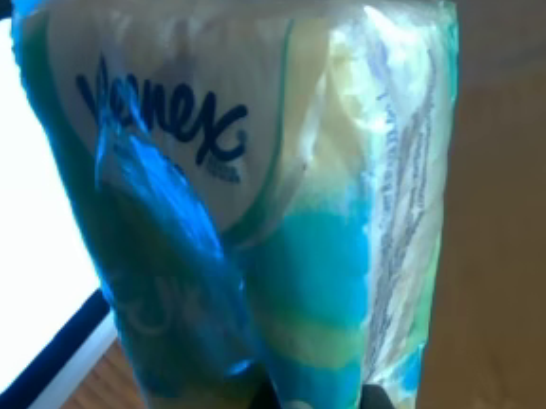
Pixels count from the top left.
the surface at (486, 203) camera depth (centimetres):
20.7
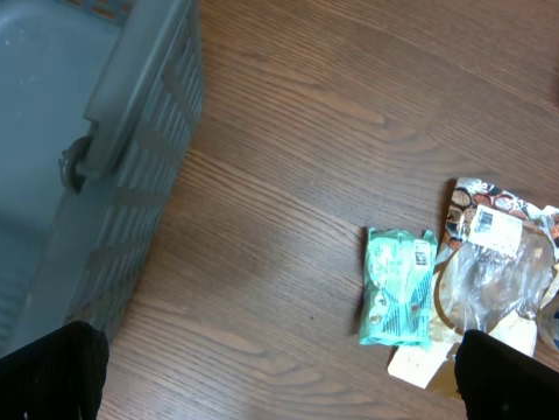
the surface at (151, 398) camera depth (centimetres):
39.9
